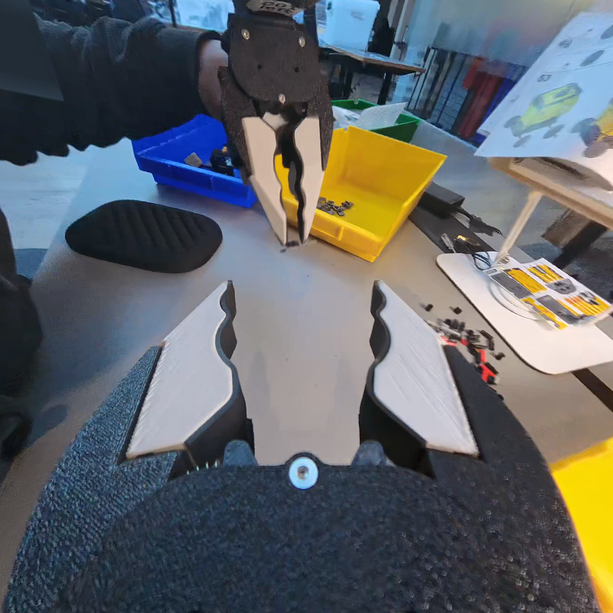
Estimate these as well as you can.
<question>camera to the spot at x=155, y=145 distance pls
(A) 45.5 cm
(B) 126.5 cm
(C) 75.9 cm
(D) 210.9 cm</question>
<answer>(A)</answer>
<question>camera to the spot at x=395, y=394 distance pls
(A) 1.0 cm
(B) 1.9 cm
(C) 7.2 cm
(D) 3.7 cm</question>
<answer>(C)</answer>
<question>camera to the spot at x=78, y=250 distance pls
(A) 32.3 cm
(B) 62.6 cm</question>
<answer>(A)</answer>
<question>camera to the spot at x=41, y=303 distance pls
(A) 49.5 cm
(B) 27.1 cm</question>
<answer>(B)</answer>
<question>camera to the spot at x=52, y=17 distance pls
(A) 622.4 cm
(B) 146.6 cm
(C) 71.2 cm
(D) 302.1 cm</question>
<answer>(D)</answer>
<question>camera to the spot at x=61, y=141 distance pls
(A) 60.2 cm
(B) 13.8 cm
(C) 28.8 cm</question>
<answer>(C)</answer>
